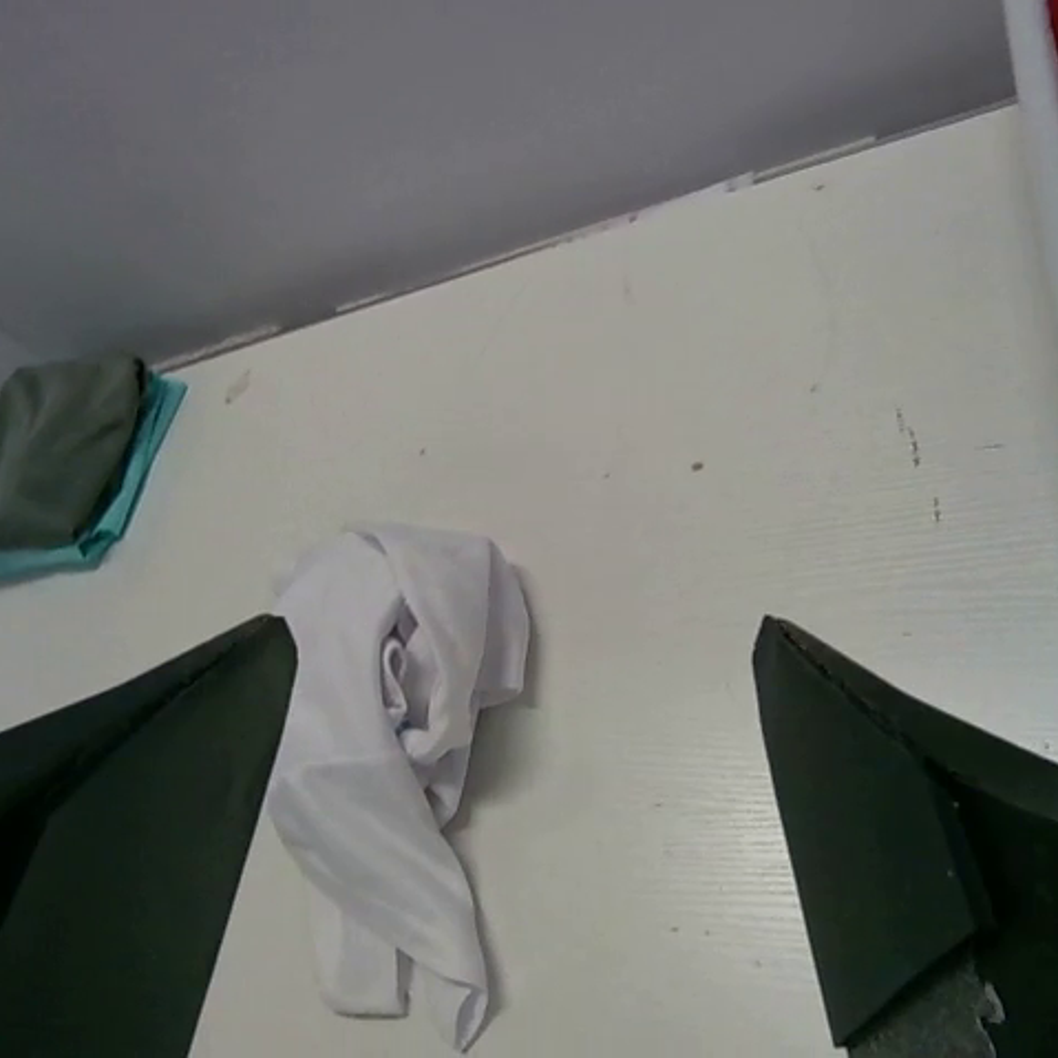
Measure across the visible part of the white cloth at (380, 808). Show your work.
Actual size ≈ 23.7 cm
Edges: (357, 1014), (413, 529)
Size in pixels = √((413 − 357)² + (1014 − 529)²) = 488 px
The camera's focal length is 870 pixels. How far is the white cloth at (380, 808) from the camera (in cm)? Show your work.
Distance from the camera = focal length × actual size ÷ size in pixels = 870 × 23.7 ÷ 488 = 42.3 cm
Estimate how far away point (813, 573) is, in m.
0.404
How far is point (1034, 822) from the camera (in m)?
0.066
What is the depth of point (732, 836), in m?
0.363
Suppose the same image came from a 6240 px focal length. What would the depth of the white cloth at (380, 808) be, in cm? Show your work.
Distance from the camera = focal length × actual size ÷ size in pixels = 6240 × 23.7 ÷ 488 = 303.0 cm
